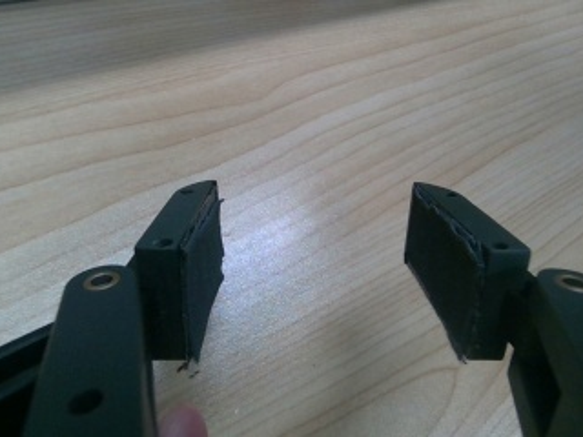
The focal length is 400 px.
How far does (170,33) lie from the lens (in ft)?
0.545

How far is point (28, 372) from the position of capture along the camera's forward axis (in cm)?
6.3

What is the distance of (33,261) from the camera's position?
11.1 cm

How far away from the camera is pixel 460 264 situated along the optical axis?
84mm

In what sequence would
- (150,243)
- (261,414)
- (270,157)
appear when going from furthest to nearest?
(270,157)
(261,414)
(150,243)

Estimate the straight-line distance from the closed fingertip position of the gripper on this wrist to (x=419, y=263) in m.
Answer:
0.027

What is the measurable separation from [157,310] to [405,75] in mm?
168

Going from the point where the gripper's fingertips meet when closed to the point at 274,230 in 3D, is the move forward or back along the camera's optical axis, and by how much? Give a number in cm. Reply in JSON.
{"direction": "forward", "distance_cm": 2.3}

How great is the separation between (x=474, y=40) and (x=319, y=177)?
14.7 cm

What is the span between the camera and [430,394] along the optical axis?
12.2 centimetres

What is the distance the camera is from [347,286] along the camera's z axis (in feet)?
0.432

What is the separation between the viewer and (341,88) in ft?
0.581

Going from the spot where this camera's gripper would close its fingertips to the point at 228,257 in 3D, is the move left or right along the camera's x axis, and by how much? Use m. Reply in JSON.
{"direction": "left", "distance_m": 0.029}

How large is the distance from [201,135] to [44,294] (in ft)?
0.238

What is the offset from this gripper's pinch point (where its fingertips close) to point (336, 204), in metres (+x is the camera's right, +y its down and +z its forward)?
(0.007, -0.007, 0.035)

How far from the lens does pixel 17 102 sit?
0.133 m

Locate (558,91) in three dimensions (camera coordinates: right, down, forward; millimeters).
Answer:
(151, -71, 222)

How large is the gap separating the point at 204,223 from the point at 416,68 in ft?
0.522

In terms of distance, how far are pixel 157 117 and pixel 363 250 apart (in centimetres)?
8.9

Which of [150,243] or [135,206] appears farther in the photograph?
[135,206]

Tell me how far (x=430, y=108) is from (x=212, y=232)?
0.451 feet

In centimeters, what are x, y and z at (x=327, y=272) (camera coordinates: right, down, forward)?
(1.2, 1.8, 13.2)

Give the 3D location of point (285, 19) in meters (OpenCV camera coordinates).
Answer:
(-0.003, -0.096, 0.190)

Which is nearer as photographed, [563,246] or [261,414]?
[261,414]

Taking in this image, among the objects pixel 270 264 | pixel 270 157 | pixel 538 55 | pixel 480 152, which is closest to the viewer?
pixel 270 264

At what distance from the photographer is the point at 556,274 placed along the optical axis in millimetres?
74

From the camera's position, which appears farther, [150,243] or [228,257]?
[228,257]
